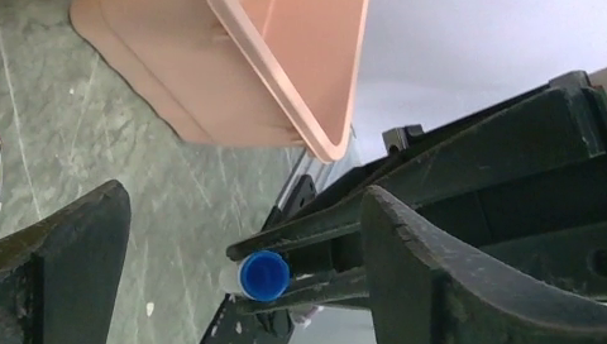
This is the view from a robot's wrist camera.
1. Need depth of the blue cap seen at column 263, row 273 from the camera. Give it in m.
Roughly 0.166 meters.
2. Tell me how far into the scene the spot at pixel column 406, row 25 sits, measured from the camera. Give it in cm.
74.2 centimeters, roughly.
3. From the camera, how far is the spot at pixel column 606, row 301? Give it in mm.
165 millimeters, roughly.
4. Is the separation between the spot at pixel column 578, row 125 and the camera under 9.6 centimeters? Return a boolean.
False
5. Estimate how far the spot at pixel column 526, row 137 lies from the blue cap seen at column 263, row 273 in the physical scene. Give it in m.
About 0.089 meters apart.
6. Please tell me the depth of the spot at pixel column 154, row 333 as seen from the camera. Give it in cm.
Close to 44.0 centimeters.
